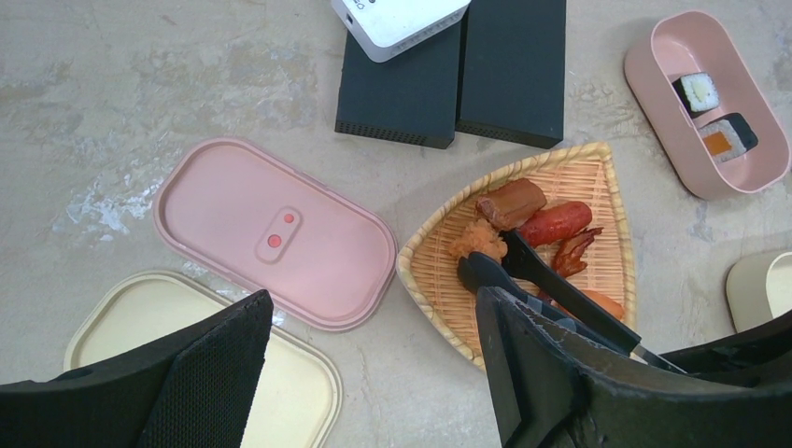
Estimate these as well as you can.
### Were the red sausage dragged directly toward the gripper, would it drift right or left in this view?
left

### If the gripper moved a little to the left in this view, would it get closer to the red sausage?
no

